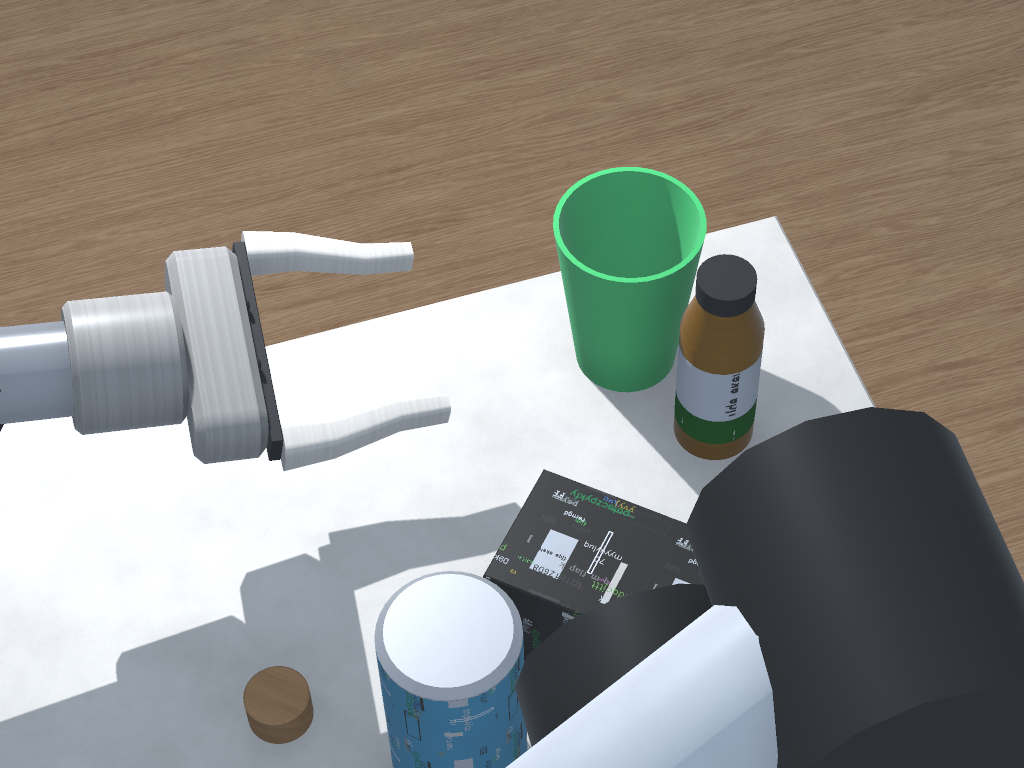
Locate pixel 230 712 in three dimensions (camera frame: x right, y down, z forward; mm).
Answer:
(-140, 163, 1052)

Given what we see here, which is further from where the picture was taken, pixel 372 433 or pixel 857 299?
pixel 857 299

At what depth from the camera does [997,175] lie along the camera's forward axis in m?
2.338

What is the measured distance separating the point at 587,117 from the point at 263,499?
1346 millimetres

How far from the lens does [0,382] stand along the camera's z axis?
979 mm

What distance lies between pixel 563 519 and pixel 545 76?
148.5 cm

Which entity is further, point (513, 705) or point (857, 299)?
point (857, 299)

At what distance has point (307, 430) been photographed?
1.001 metres

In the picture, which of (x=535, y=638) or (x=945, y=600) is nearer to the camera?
(x=945, y=600)

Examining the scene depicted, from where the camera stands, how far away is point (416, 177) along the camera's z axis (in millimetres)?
2356

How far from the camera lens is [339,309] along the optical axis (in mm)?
2245

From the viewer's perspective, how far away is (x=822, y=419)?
76.6 centimetres

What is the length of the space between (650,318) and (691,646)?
1.202 ft

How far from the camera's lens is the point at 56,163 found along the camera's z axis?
2.382 meters

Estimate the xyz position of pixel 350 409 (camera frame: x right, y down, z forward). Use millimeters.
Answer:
(-89, 14, 1163)

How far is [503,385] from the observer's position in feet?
3.839

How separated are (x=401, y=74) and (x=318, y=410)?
1344 mm
